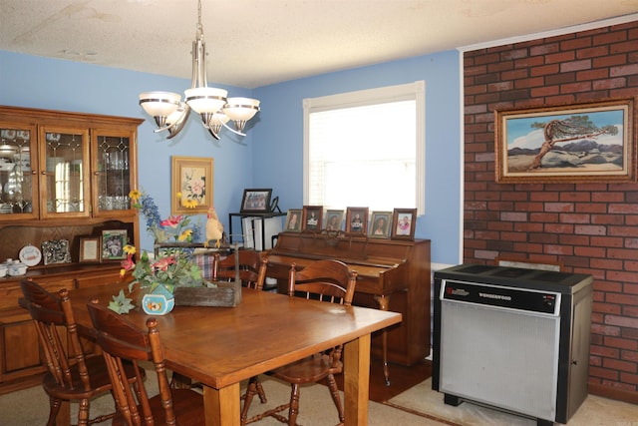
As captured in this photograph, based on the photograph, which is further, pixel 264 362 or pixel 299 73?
pixel 299 73

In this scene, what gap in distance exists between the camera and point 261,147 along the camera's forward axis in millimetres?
5355

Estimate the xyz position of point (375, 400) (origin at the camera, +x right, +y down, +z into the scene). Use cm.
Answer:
(36, 120, 342)

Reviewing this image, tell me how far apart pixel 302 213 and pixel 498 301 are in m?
2.07

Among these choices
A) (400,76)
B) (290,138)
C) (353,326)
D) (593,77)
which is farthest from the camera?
(290,138)

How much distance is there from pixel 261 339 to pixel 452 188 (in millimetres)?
2416

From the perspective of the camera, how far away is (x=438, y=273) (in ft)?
11.0

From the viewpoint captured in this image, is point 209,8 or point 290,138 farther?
point 290,138

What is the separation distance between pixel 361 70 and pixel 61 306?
10.3ft

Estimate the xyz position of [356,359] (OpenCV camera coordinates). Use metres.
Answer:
(0.16, 0.65, 2.35)

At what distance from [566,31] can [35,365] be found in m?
4.19

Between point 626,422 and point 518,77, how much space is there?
2.25 metres

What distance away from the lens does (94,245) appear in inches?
165

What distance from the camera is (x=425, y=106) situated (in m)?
4.12

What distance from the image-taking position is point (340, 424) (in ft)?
8.20

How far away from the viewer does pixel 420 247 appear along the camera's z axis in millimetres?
3986

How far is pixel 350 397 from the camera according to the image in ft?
7.82

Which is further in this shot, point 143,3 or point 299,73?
point 299,73

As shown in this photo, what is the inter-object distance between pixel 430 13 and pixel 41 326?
2.62 meters

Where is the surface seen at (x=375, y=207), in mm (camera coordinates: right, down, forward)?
(473, -50, 4477)

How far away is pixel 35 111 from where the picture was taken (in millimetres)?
3686

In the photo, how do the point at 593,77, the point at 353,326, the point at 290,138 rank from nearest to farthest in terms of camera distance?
1. the point at 353,326
2. the point at 593,77
3. the point at 290,138

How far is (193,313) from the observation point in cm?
244
